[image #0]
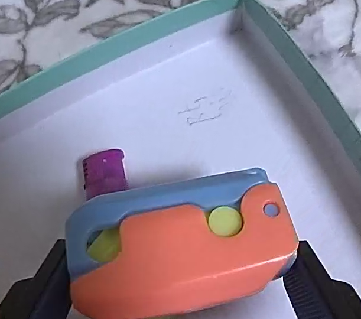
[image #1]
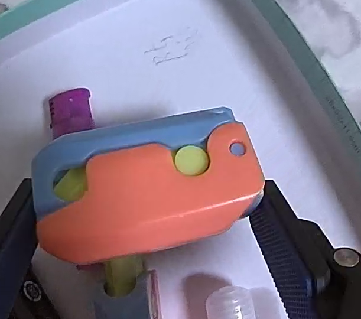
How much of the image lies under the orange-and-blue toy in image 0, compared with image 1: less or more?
Less
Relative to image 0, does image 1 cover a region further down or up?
Down
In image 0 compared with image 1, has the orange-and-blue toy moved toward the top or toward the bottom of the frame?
Toward the bottom
